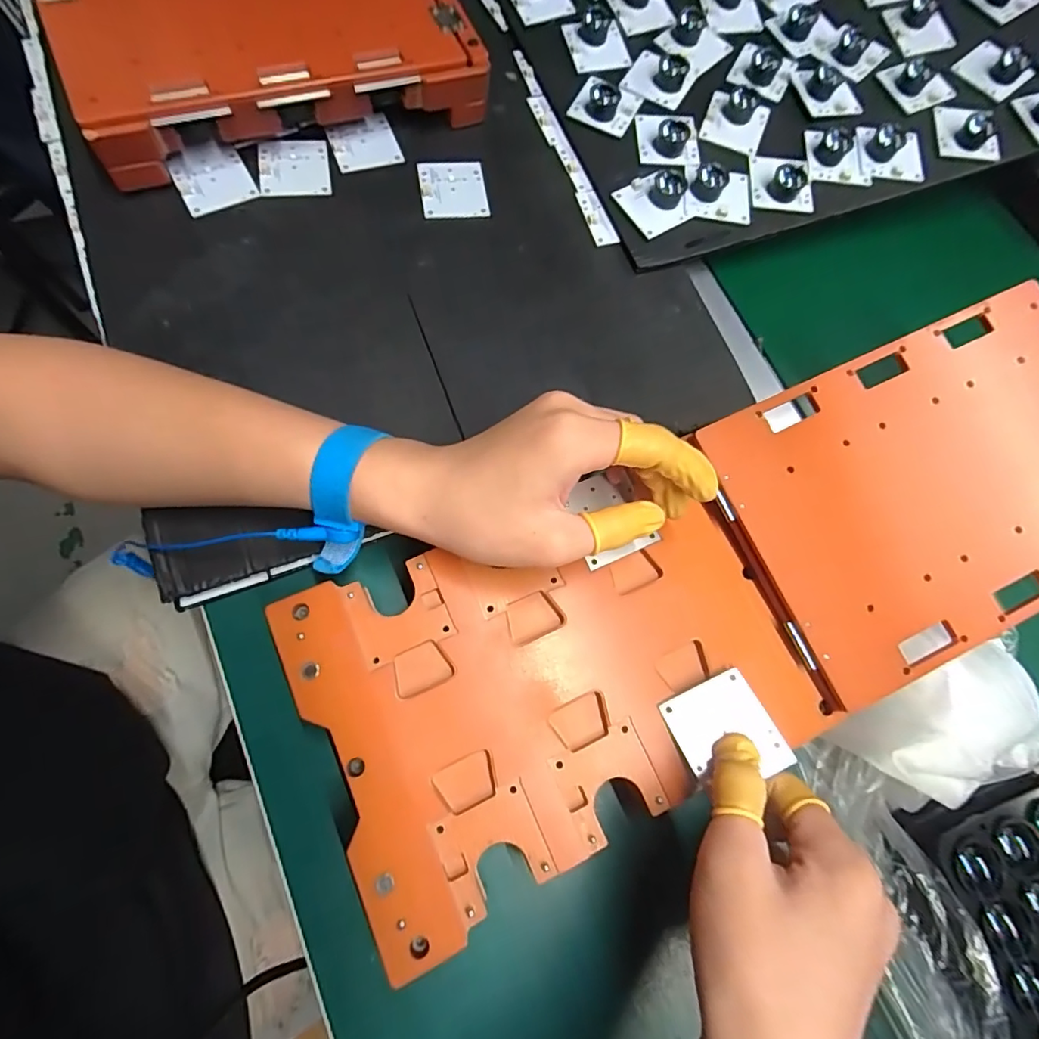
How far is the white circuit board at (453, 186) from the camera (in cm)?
36.0
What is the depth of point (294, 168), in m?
0.347
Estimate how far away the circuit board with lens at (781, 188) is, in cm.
37.1
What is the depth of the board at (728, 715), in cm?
24.8
